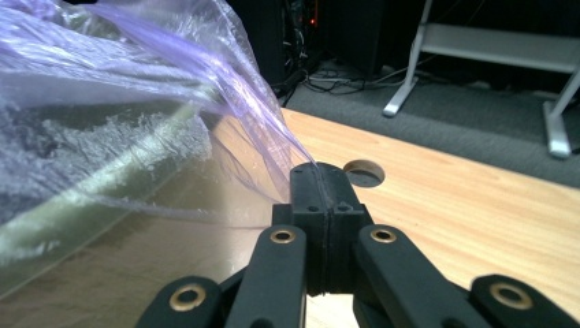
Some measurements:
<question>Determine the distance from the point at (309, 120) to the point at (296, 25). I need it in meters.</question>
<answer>1.53 m</answer>
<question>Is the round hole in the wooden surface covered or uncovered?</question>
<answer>The round hole is uncovered.</answer>
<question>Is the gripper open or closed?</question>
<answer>The gripper is closed.</answer>
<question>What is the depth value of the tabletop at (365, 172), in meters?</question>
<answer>0.36 m</answer>
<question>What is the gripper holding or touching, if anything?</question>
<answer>The gripper is pinching the edge of a thin, clear plastic sheet or bag with a purple tint.</answer>
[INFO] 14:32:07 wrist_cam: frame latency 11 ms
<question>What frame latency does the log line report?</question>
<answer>11 ms</answer>
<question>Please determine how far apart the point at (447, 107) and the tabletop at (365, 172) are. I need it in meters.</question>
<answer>1.60 m</answer>
